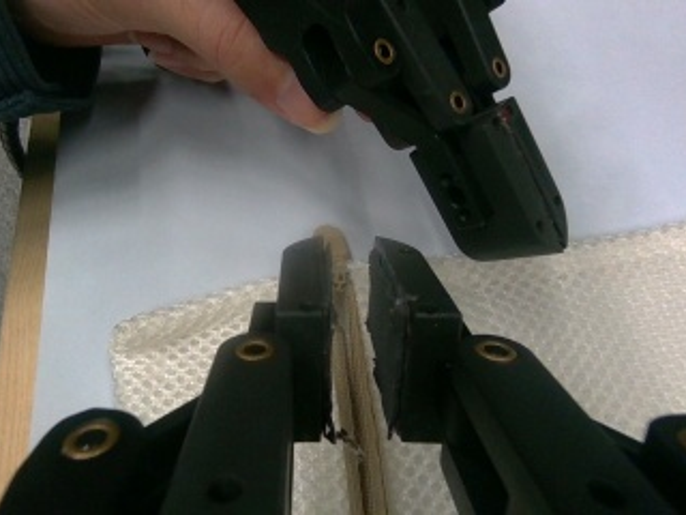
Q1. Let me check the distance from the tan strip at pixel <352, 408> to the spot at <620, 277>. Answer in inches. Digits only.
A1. 4.0

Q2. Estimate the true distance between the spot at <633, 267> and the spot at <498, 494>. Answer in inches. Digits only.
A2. 5.1

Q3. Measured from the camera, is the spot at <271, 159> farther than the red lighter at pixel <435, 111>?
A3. not visible

